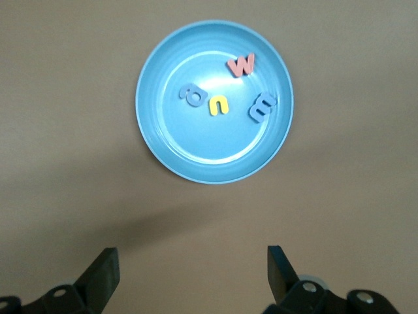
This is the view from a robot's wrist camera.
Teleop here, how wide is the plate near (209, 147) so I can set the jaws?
19.7cm
